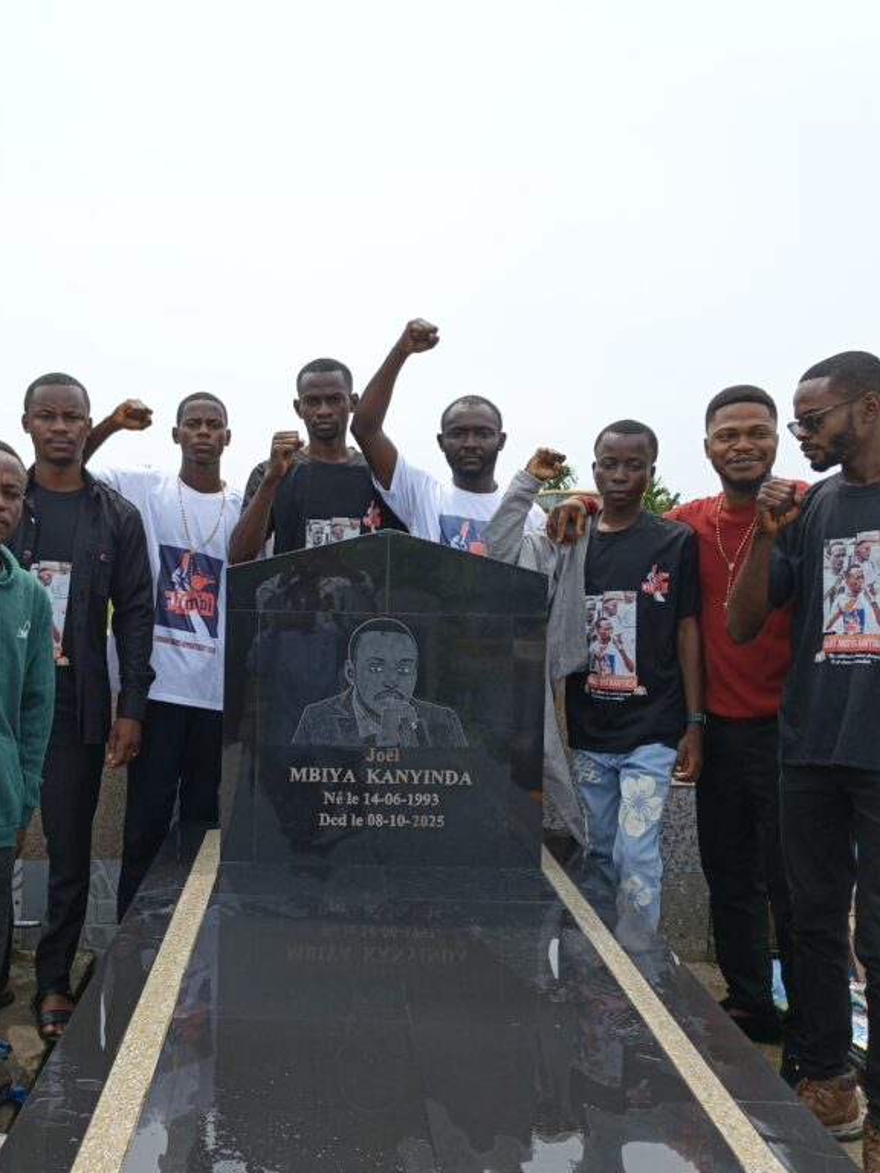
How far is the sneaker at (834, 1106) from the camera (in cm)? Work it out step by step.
Edge pixels: (795, 1093), (862, 1093)
True size parallel to the image plane ≈ 14.4 cm
Size in the image = 862 − 795 = 67 px
Focal length ≈ 1040 px
Depth = focal length × true size ÷ size in the image = 1040 × 14.4 ÷ 67 = 223.5 cm
